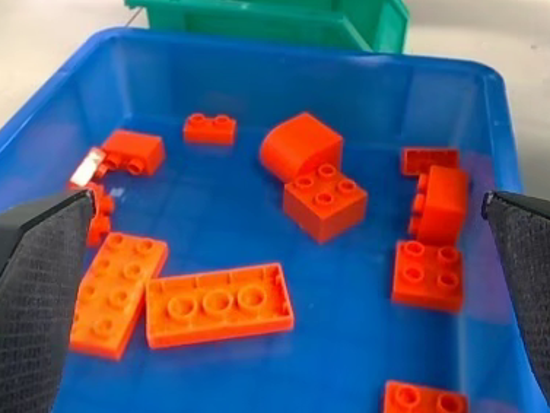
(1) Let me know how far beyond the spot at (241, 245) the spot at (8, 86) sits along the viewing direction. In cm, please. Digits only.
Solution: 12.0
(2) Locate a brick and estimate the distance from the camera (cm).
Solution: (89, 165), 30.1 cm
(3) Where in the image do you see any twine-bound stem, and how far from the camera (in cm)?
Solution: can't see any twine-bound stem
